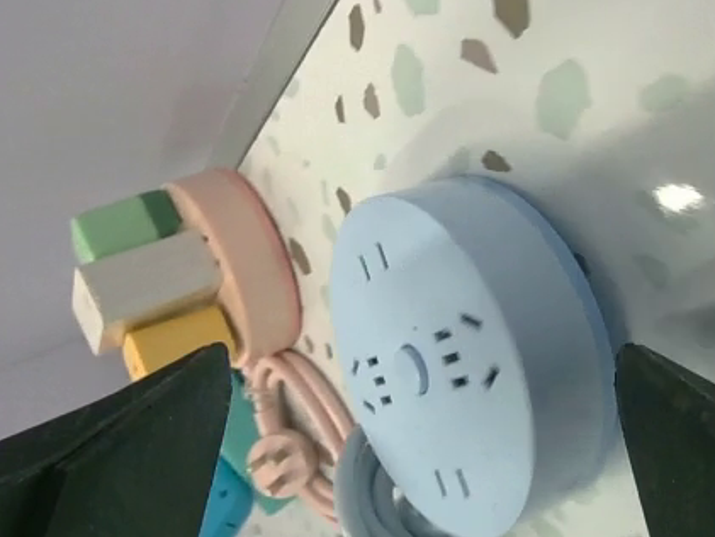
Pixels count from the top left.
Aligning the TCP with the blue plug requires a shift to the left.
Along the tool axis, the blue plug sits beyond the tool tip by 6.2 cm.
